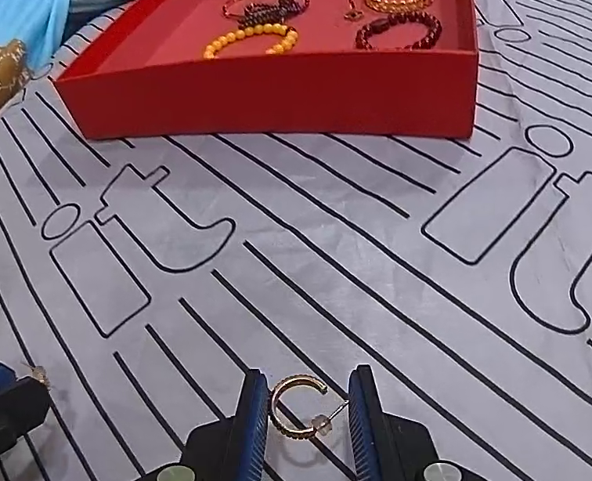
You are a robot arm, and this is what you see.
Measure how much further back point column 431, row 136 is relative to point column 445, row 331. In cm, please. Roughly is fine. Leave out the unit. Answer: 6
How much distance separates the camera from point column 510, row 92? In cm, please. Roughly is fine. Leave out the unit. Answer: 25
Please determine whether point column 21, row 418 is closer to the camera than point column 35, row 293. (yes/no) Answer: yes
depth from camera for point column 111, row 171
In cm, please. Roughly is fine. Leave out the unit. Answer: 27
